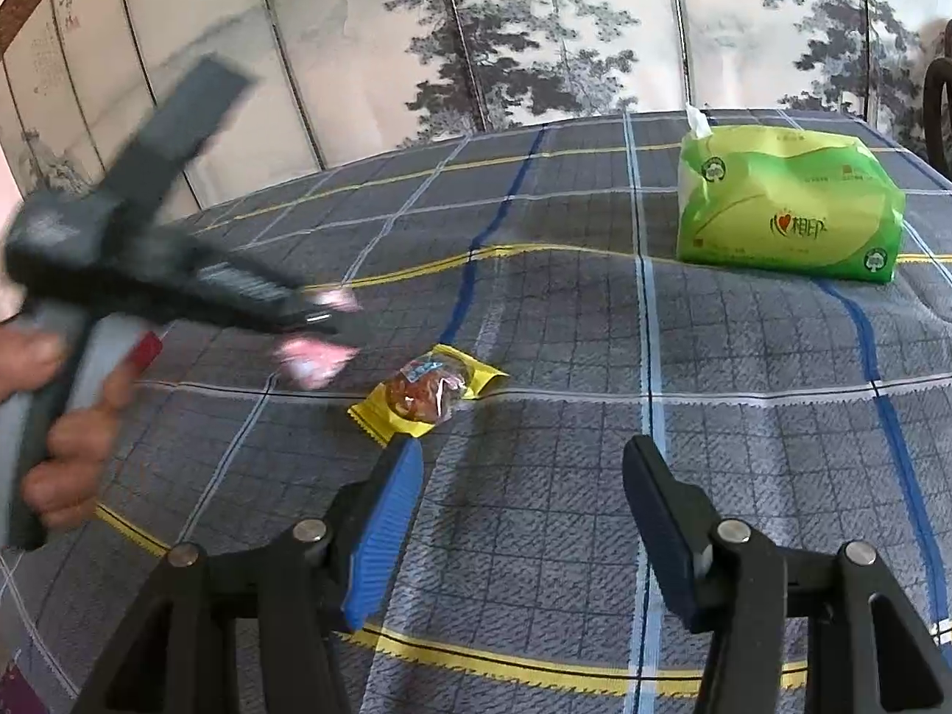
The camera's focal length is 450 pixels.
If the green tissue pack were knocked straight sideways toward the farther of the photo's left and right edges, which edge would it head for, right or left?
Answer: Left.
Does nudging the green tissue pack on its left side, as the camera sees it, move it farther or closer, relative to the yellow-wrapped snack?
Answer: Farther.
